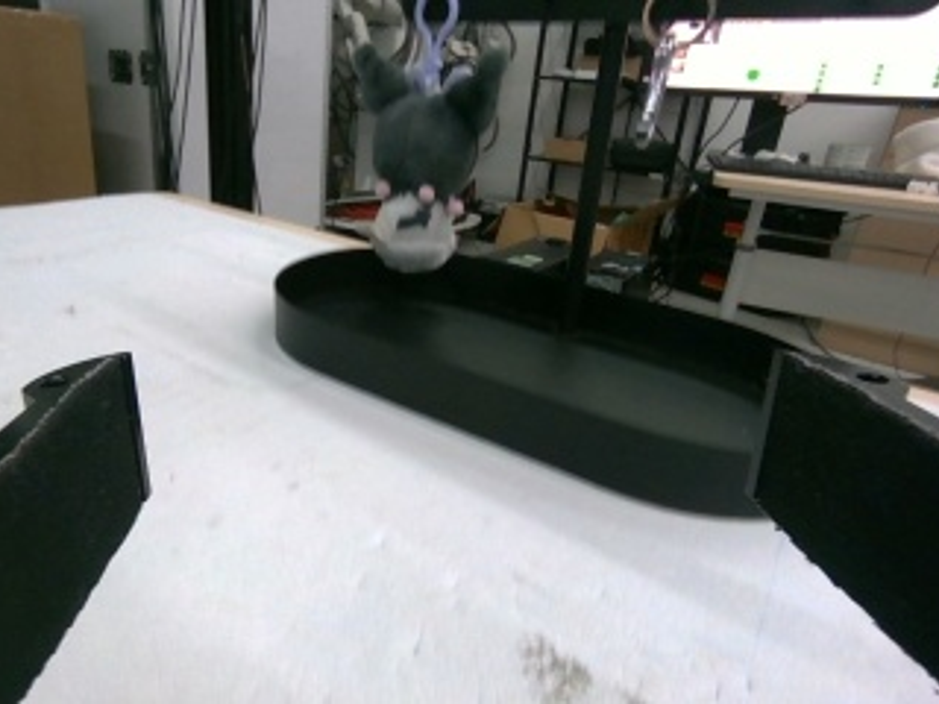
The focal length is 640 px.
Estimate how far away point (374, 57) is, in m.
0.37
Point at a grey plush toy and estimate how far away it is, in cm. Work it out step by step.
Pixel: (432, 121)
Opposite edges: (415, 272), (427, 93)
Size in the image = √((427 - 415)² + (272 - 93)²) = 179 px
Real size ≈ 10.1 cm
Depth = focal length · real size / size in the image = 640 · 10.1 / 179 = 36.1 cm
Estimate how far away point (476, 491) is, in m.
0.24
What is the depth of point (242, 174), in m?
1.49
